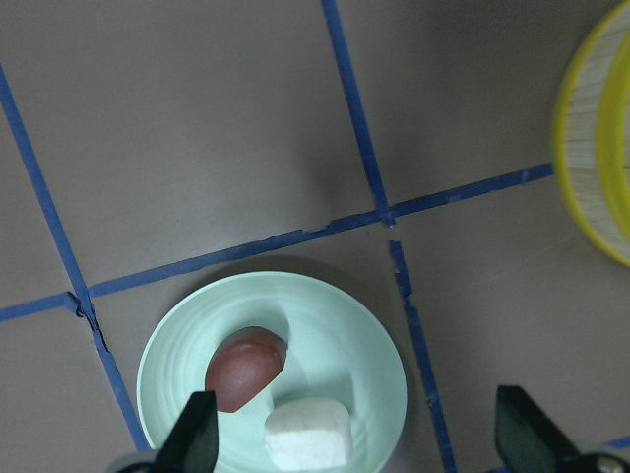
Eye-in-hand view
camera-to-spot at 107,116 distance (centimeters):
29
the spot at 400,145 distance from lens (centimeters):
29
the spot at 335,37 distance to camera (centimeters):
28
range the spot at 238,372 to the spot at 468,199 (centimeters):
18
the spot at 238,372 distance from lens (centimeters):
29
